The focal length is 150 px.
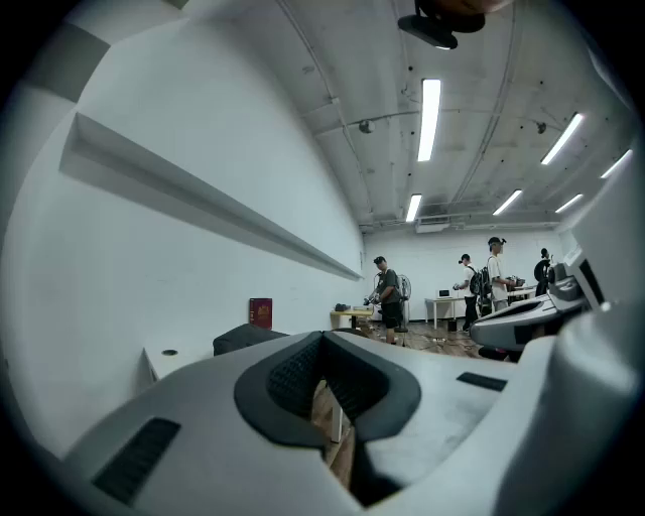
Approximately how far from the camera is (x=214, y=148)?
1.724 feet

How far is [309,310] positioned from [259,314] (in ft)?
2.412

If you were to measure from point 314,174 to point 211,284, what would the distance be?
1.470 metres

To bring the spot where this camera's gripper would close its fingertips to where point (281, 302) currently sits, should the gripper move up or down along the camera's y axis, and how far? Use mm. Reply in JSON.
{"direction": "down", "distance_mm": 301}

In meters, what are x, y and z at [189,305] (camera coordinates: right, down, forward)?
(-0.613, 0.219, 0.567)

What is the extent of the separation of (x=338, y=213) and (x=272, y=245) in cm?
143.2

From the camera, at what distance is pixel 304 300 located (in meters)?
1.493

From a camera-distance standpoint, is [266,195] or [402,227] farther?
[402,227]

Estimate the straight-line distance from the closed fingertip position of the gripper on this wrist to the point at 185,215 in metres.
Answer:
0.827

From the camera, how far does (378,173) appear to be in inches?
98.93

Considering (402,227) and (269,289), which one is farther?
(402,227)

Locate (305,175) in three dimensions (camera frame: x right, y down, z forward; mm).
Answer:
(-150, -804, 1364)

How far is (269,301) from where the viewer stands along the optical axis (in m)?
1.003

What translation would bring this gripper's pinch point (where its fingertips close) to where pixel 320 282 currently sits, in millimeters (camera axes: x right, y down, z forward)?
(-13, 239, 1750)

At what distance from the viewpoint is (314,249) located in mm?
1541

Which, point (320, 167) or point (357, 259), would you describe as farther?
point (357, 259)

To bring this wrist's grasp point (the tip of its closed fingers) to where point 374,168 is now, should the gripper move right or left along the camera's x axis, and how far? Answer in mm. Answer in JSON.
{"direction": "right", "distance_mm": 934}

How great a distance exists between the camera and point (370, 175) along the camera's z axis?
2.569m

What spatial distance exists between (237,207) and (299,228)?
566mm

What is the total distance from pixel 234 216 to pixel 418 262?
464.8 cm

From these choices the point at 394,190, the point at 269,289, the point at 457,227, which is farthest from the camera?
the point at 457,227

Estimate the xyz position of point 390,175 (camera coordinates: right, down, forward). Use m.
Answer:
(1.316, -1.587, 2.555)

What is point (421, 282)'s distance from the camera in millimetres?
3884

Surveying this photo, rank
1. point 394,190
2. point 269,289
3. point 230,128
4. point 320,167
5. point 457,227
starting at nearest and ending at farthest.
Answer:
point 230,128 < point 269,289 < point 320,167 < point 394,190 < point 457,227

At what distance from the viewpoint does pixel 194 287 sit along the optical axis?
1.954 ft

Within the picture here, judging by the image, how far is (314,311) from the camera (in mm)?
1677

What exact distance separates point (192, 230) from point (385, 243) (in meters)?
4.622
